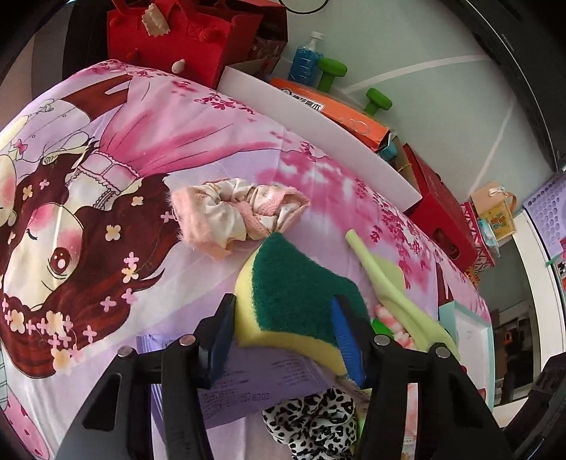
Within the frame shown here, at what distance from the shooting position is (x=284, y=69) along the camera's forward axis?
452mm

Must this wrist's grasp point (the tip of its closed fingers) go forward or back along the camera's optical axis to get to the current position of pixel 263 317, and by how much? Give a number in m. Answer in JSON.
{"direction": "back", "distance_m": 0.032}

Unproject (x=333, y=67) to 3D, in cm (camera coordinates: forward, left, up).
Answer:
(37.9, -12.3, 41.7)

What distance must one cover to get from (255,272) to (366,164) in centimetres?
29.7

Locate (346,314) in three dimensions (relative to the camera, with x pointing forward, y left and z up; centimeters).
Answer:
(9.4, -3.0, -3.3)

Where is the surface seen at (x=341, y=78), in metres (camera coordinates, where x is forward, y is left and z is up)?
(0.451, -0.164, 0.451)

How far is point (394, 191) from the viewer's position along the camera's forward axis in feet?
1.12

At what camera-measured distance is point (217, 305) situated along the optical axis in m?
0.13

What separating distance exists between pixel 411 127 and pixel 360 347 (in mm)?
672

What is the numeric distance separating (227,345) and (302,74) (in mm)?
585

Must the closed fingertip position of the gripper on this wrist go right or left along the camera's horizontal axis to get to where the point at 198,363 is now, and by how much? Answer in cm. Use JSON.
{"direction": "left", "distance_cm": 3.0}

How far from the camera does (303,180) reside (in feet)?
0.77

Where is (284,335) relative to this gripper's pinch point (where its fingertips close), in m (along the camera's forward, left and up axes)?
(-0.031, -0.001, -0.010)

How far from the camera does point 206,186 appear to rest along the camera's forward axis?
0.14 m

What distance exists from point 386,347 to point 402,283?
0.21 meters

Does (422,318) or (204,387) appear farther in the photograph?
(422,318)

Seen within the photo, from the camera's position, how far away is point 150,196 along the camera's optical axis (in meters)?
0.14

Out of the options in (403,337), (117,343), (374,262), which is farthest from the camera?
(374,262)

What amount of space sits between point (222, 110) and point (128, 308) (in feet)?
0.83

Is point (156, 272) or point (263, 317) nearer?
point (263, 317)

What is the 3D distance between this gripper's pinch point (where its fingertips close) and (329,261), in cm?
8.5

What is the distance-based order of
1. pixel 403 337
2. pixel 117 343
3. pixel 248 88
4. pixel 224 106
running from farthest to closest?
pixel 248 88, pixel 224 106, pixel 403 337, pixel 117 343

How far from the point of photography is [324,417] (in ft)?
0.34

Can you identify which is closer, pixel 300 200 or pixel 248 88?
pixel 300 200

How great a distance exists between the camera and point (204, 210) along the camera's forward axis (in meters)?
0.13

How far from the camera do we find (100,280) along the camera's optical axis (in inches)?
3.95
